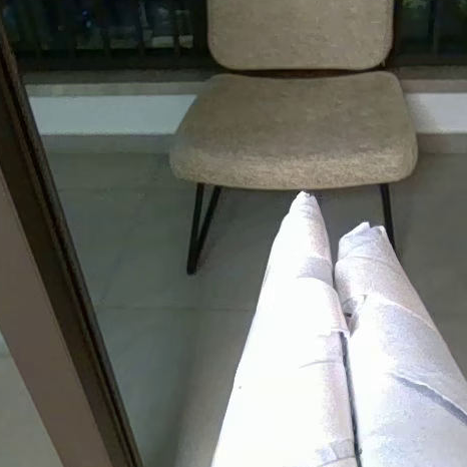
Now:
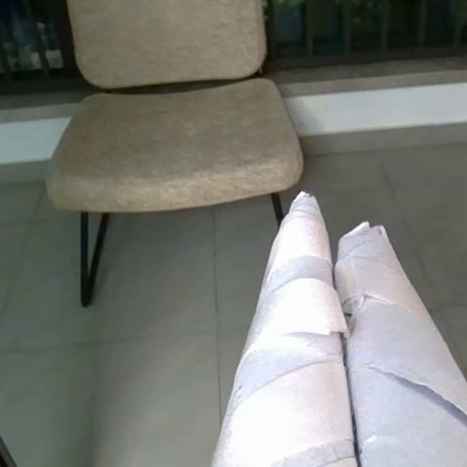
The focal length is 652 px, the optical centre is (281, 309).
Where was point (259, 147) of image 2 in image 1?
[375, 137]
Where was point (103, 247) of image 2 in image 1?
[212, 220]
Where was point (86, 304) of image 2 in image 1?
[191, 272]
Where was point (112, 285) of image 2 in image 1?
[217, 257]
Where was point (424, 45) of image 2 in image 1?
out of view
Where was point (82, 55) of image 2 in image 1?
[214, 36]
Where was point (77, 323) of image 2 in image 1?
[181, 289]
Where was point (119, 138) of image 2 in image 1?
[241, 117]
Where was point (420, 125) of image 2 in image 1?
out of view
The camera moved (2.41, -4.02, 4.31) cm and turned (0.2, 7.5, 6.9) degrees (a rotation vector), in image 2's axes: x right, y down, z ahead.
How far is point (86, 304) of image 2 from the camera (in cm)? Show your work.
Match in image 1: (191, 272)
Lens distortion: small
Corrected for the turn = (191, 272) rotated by (-0.2, -7.5, -6.9) degrees = (98, 290)
Shift in y = 290 − 304 = -14 px
Pixels from centre = 290 − 309 = -19 px
Depth = (focal length × move down − pixels from centre × move ahead) ÷ shift = (652 × (-4.02) − (-19) × 4.31) ÷ (-14) = (-2621.04 − (-81.89)) ÷ (-14) = -2539.15 ÷ (-14) = 181.4 cm
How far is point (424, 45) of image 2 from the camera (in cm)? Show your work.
Match in image 1: out of view, so can't triangulate
Depth ≈ 216.7 cm
